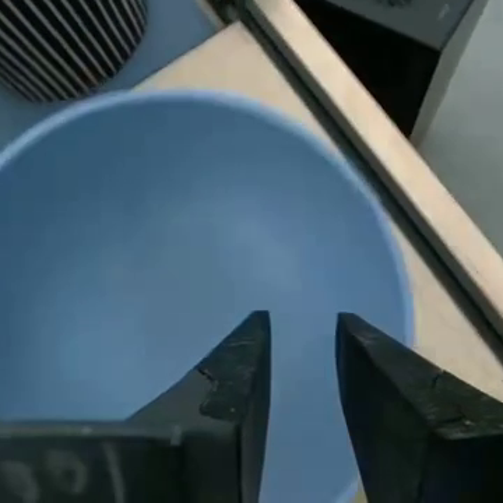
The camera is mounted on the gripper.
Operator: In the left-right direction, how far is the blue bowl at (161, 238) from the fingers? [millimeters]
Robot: Left 58 mm
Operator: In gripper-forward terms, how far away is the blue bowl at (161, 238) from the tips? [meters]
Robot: 0.112 m
